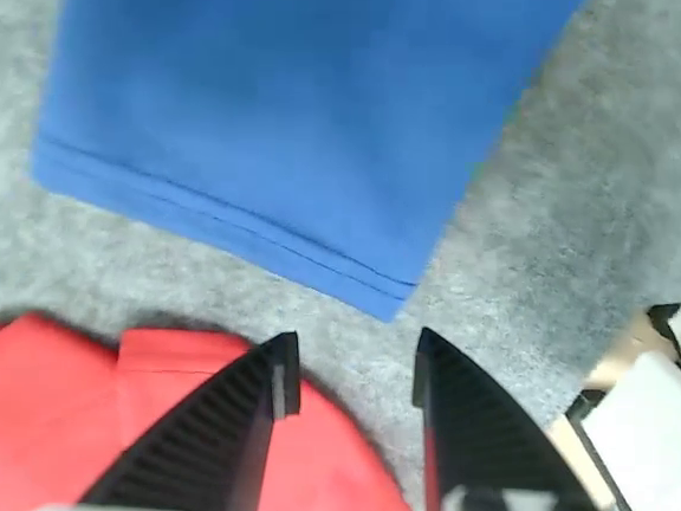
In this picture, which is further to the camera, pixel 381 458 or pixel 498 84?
pixel 381 458

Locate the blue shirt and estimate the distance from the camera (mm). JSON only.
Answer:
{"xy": [298, 115], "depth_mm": 189}

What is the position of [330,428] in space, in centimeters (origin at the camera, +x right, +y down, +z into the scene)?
(-0.4, 7.4, 22.7)

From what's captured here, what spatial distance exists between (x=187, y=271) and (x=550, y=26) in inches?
6.31

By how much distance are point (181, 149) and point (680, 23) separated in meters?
0.176

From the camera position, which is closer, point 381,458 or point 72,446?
point 72,446

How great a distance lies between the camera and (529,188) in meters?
0.199

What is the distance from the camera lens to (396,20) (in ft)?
0.590

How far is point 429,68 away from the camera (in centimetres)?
18.5

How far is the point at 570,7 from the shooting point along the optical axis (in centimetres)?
17.7

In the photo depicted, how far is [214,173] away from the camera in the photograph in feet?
0.658

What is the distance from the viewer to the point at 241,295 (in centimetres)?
22.0

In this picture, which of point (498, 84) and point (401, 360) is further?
point (401, 360)

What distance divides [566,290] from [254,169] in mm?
130

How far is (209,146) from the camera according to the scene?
0.644 ft

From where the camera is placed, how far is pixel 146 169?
20.2 cm

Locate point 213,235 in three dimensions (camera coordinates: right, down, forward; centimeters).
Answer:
(-5.0, -0.8, 20.9)

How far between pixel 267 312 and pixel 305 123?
0.080 meters

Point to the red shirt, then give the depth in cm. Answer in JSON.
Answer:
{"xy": [62, 412], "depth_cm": 22.0}
